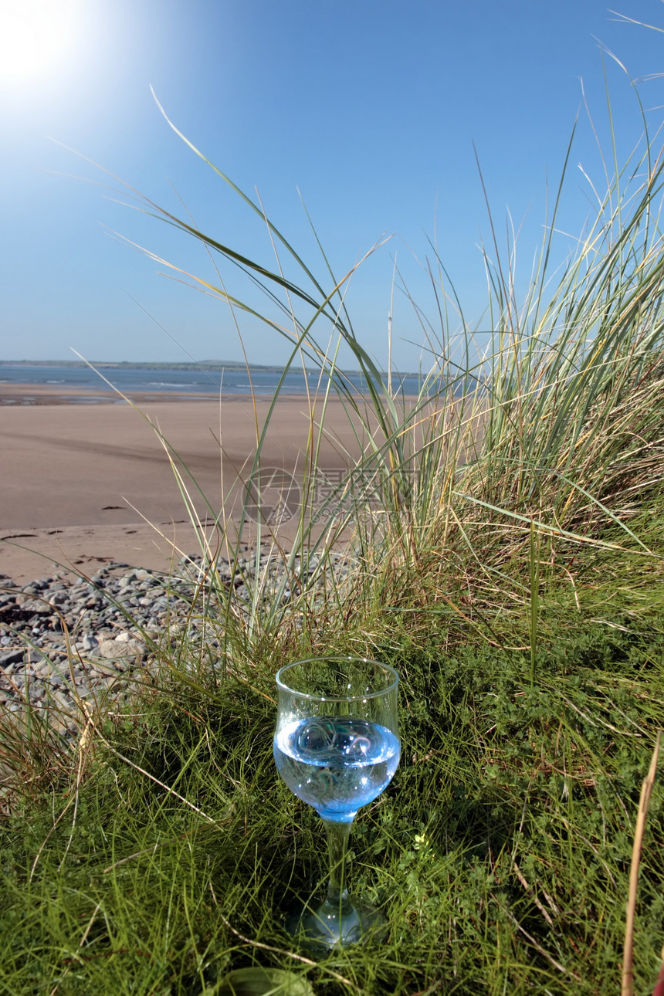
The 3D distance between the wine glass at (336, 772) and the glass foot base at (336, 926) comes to 0.109 m.
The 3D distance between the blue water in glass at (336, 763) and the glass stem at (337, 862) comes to 0.080 m.
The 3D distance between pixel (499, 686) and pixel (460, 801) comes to 0.102 m.
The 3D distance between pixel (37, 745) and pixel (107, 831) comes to 0.152 m.
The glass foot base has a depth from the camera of 0.499 m.
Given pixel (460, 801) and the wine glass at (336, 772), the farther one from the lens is pixel (460, 801).
